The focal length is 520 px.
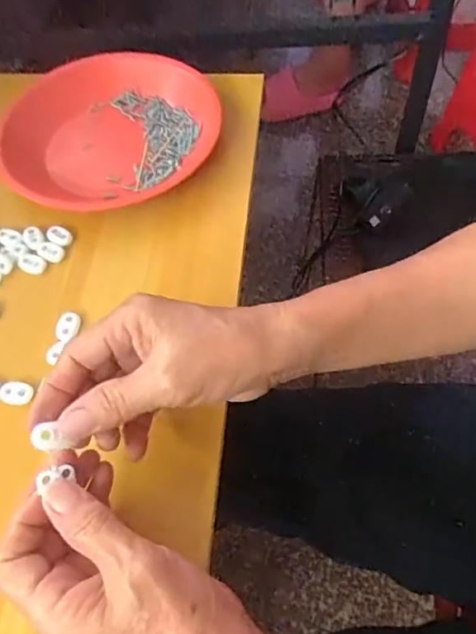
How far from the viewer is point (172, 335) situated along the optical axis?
0.269 metres

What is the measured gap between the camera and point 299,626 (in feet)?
2.372

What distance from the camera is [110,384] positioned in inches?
10.72

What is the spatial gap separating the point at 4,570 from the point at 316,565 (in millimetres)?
621

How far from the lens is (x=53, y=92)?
1.672 feet

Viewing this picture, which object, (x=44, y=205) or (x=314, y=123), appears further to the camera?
(x=314, y=123)

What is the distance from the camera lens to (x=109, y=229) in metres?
0.431

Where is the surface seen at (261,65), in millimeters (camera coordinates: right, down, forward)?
(56, -590, 1238)

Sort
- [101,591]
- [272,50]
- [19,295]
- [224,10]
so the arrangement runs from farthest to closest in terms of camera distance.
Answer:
[272,50] → [224,10] → [19,295] → [101,591]

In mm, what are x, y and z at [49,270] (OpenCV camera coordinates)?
(-149, -37, 419)

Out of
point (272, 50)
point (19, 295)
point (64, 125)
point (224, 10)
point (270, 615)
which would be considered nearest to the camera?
point (19, 295)

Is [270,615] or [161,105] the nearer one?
[161,105]

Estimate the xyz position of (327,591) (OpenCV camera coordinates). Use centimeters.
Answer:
(13.2, 40.6, 74.3)

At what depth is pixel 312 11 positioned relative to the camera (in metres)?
1.594

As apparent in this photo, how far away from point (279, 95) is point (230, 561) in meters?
1.043

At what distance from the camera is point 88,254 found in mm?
425

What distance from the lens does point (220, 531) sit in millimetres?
780

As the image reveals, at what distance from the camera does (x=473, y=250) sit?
318 mm

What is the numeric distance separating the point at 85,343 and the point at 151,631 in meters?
0.144

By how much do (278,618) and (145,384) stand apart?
625 mm

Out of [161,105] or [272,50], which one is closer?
[161,105]

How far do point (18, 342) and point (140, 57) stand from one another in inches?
11.79

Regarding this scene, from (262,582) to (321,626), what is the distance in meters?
0.102
